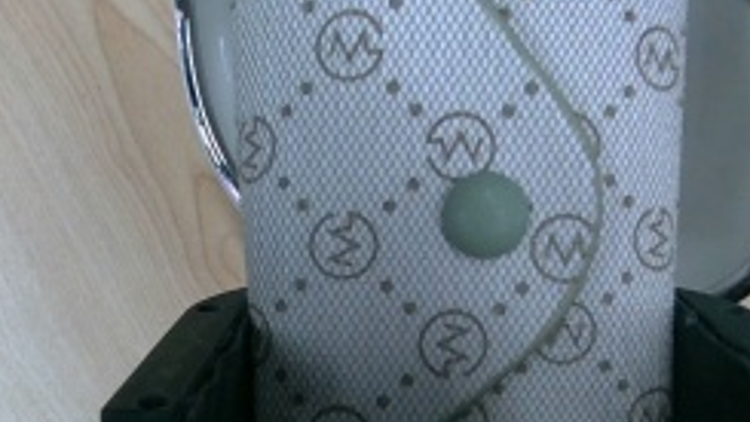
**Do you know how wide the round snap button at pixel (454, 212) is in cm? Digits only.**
1.0

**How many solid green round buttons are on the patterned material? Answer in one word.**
One

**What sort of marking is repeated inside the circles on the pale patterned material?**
A zigzag, M-like symbol

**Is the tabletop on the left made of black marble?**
No, it looks like light wood

